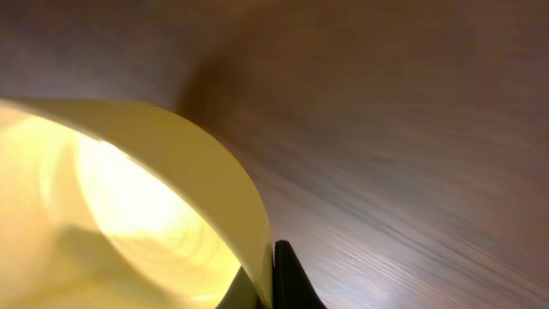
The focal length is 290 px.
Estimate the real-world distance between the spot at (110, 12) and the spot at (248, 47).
~6.3 cm
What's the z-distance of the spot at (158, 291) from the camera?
About 13.2 cm from the camera.
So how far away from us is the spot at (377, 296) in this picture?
It's roughly 18.0 cm from the lens.
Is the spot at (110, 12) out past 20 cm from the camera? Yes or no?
No.
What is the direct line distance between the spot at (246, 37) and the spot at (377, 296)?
Straight line: 16.8 cm.
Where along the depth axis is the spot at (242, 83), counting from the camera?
13.6 cm.
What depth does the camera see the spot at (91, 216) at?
Maybe 12.9 cm.
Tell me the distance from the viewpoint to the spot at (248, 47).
It's roughly 13.0 cm from the lens.
